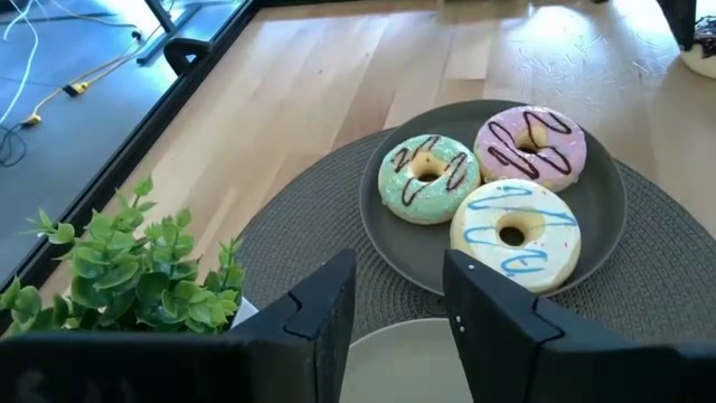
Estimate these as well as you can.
Does the spot at column 223, row 239 appear closer to the camera than the spot at column 638, row 254 in this picture? Reply YES or NO.
Answer:
NO
Is the spot at column 621, row 33 in excess of 60cm from the lens? Reply YES or NO.
Answer:
NO
Quick one: depth of the spot at column 644, row 244? Answer in cm.
Answer:
25.8
Distance, the spot at column 223, row 239 to the spot at column 479, row 176? Answer in cm.
Answer:
23.7
Pick the nearer of the spot at column 682, row 194 and the spot at column 44, row 280.
Answer:
spot at column 682, row 194
What distance is the spot at column 479, row 176 from the camera at? Answer in cm.
Answer:
28.4
Please estimate how far the spot at column 621, row 33 lies from the spot at column 638, row 254. Answer in cm.
Answer:
30.2
